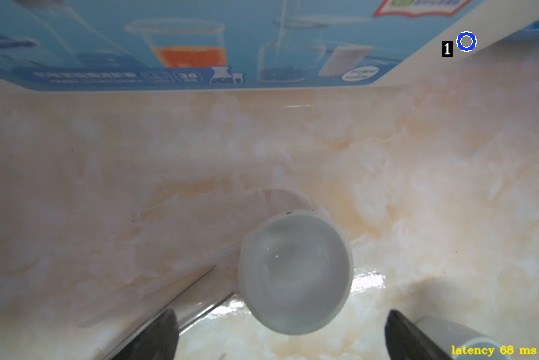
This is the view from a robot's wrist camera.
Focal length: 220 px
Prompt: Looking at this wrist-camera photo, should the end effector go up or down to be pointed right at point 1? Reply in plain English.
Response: For the jaws to point directly at point 1, the camera frame direction is up.

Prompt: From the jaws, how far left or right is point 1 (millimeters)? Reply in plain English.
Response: Seen from the wrist camera, point 1 is offset from the fingertips by 81 millimetres right.

